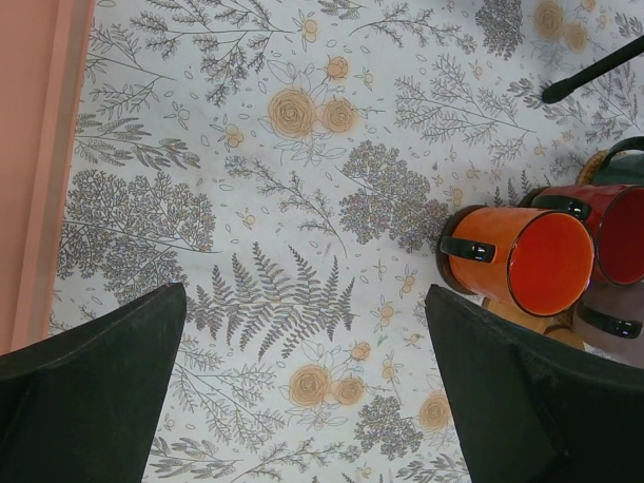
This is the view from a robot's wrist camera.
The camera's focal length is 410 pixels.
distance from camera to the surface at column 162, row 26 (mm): 297
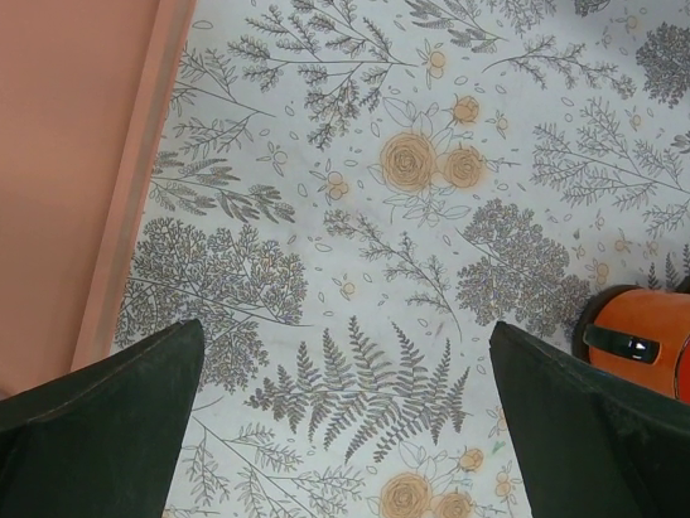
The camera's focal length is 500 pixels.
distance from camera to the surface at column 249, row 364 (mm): 314
